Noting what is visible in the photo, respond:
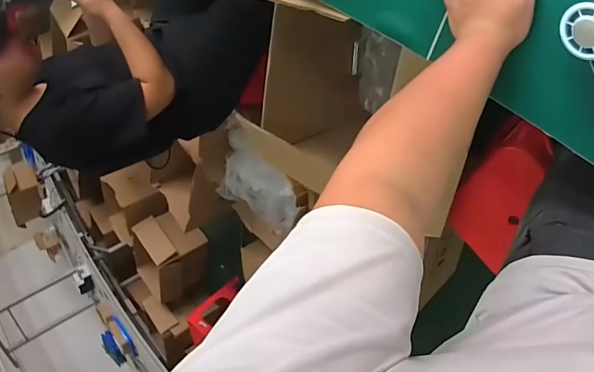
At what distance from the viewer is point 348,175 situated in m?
0.321

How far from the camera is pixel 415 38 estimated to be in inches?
21.47

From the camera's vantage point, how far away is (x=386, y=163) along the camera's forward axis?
30.9 cm

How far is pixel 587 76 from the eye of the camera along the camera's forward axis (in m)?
0.380

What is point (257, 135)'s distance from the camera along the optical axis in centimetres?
100.6

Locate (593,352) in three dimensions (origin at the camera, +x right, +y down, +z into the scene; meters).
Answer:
(0.183, 0.113, 0.216)

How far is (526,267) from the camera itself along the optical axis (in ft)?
1.530

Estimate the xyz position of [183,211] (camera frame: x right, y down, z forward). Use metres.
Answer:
(-0.569, 0.123, 2.100)

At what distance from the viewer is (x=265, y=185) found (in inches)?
66.65

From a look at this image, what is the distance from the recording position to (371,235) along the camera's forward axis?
0.868 feet

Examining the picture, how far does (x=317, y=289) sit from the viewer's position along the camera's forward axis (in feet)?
0.785
